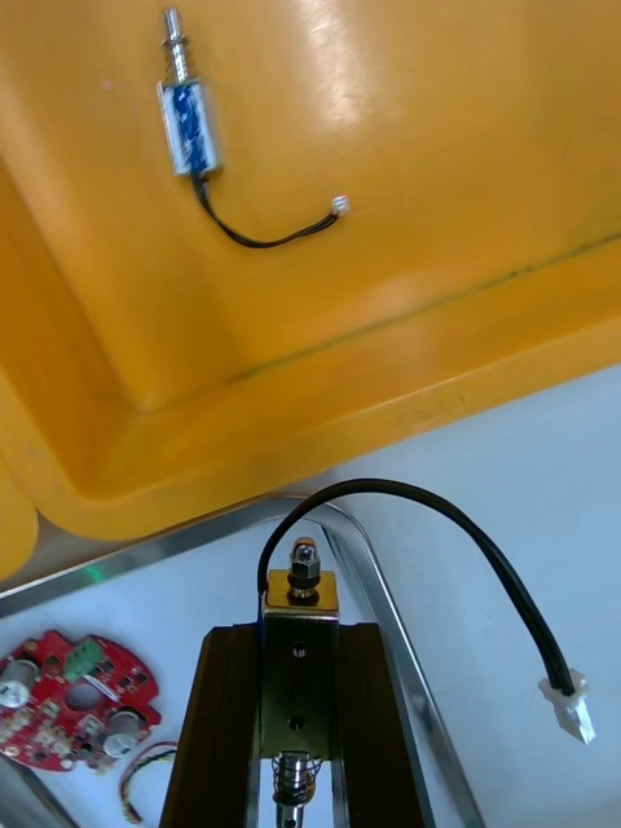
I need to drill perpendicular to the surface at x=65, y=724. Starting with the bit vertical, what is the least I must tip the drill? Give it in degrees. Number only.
17

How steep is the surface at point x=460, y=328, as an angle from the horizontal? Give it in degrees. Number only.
87

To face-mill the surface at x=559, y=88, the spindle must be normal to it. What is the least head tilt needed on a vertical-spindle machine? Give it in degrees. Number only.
2

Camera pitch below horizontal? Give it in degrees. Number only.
67

